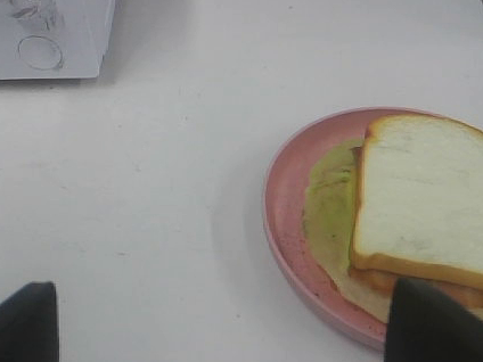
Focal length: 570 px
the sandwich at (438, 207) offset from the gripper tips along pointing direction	9.6 inches
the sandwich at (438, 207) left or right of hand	Right
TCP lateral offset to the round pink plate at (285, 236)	Right: 2.0 inches
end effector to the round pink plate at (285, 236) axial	10.7 inches
